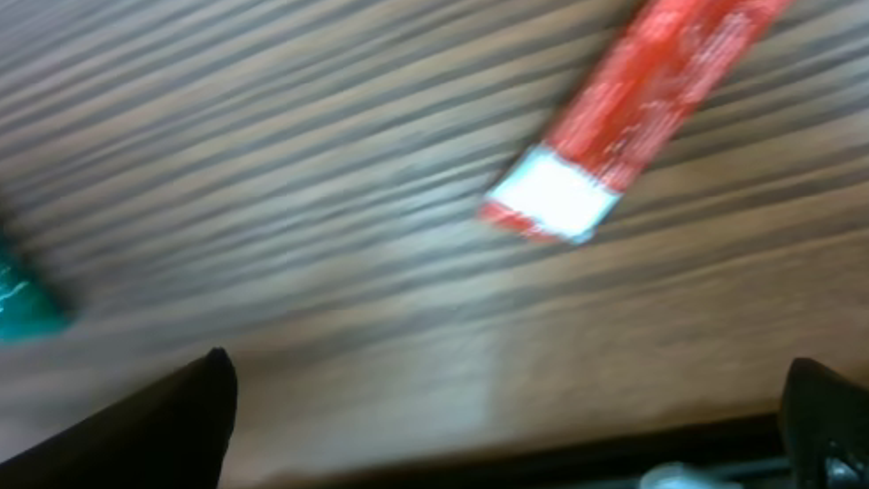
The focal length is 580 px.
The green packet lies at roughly 8.5 inches from the camera.
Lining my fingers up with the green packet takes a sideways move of 7.5 inches to the left.
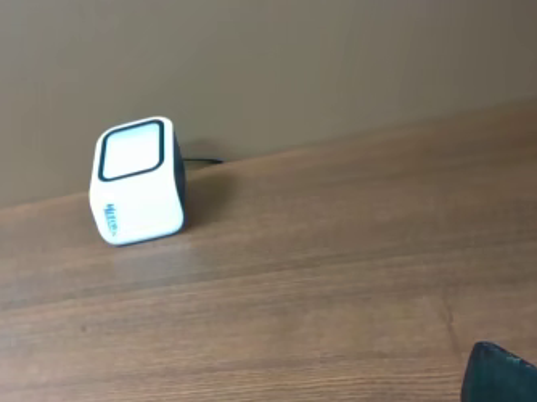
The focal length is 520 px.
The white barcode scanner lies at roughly 20.1 inches from the camera.
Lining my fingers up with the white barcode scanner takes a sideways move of 3.0 inches to the left.
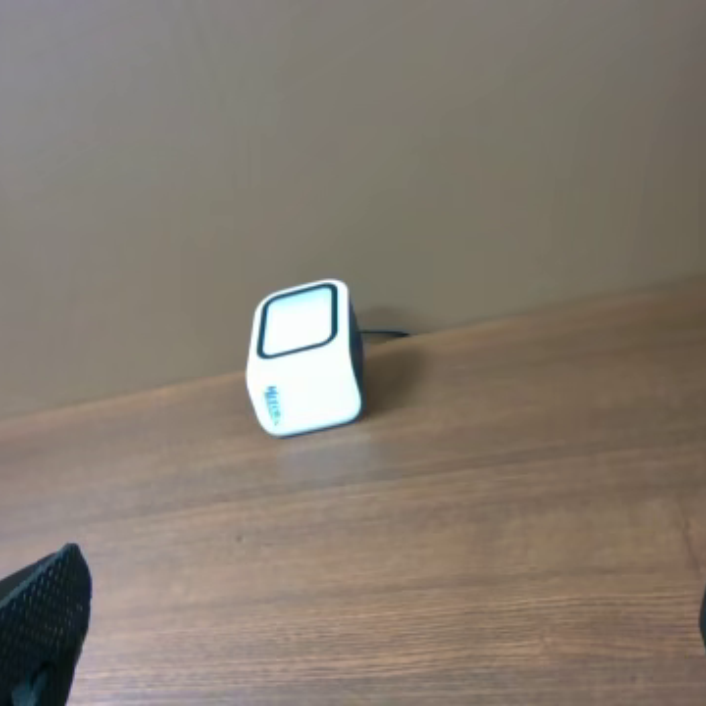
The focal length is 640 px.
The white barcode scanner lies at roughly 20.1 inches from the camera.
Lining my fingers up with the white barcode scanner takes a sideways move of 3.0 inches to the left.
